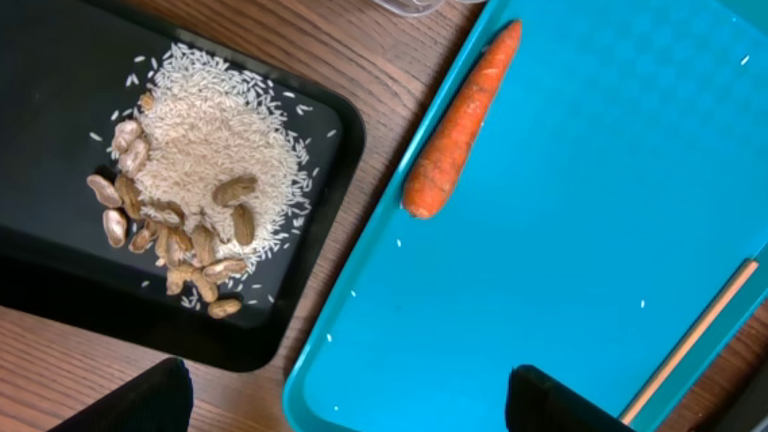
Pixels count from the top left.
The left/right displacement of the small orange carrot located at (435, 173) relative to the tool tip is 5.2 centimetres right.
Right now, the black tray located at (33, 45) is 27.0 centimetres from the gripper tips.
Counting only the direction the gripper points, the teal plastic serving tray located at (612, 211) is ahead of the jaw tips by 21.3 centimetres.
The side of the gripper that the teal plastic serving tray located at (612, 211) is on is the right.
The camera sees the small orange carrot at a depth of 26.7 centimetres.
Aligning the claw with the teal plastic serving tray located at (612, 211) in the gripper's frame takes 18.6 centimetres right and 5.4 centimetres down.
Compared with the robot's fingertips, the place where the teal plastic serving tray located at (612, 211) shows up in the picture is higher.
